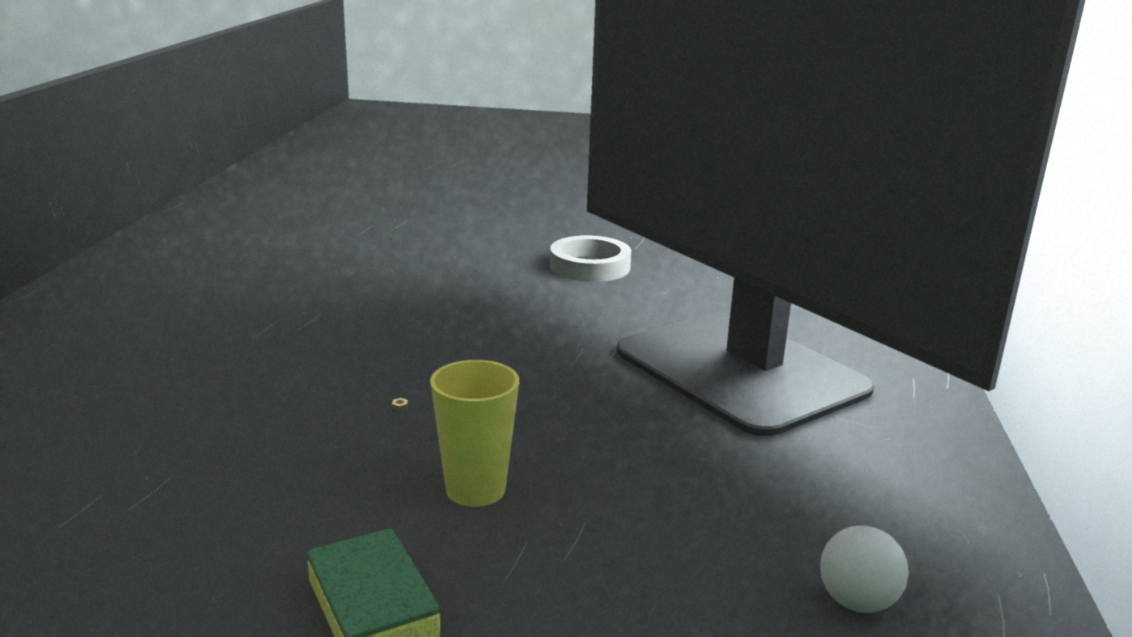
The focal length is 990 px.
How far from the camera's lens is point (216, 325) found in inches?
41.52

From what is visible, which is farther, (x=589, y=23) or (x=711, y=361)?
(x=589, y=23)

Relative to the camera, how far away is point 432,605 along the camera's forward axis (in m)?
0.623

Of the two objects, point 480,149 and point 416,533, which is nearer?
point 416,533

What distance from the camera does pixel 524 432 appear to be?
0.871 m

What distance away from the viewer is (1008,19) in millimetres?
686

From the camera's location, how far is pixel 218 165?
5.167 feet

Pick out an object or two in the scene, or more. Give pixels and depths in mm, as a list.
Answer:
- monitor [828,179]: 845 mm
- cup [475,428]: 730 mm

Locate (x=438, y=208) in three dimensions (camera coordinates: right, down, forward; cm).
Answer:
(-18.6, -16.0, 144.4)

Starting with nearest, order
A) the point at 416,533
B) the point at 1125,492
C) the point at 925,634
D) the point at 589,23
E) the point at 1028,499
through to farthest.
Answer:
the point at 925,634
the point at 416,533
the point at 1028,499
the point at 1125,492
the point at 589,23

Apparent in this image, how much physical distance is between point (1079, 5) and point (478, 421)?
495mm

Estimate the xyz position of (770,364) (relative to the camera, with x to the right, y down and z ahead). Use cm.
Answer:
(20.2, 4.6, 97.5)

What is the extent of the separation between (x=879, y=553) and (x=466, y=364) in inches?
13.05

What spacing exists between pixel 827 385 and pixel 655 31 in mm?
387

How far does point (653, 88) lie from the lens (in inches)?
39.48

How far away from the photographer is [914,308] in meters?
0.802

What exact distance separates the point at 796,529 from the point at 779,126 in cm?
35.3

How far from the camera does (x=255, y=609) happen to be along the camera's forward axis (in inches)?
25.72
